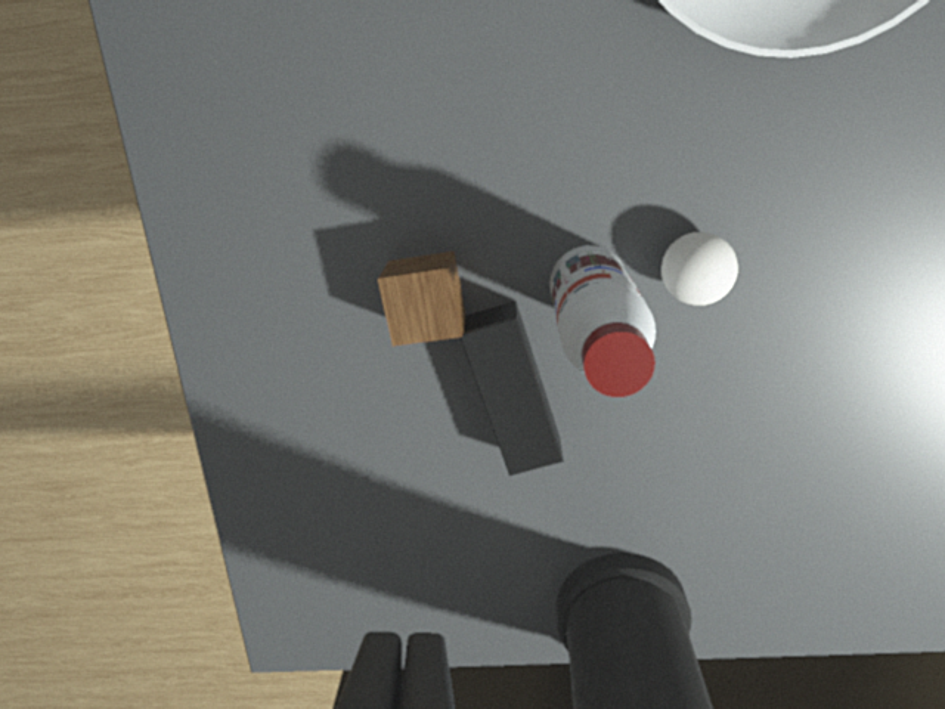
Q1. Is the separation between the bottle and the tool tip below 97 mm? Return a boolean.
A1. False

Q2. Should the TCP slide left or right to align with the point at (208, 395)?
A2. left

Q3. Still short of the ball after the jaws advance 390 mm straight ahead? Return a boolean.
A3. False

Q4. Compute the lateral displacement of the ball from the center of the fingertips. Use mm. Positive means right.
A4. 130

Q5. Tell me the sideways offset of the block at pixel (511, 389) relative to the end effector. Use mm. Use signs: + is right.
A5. 34

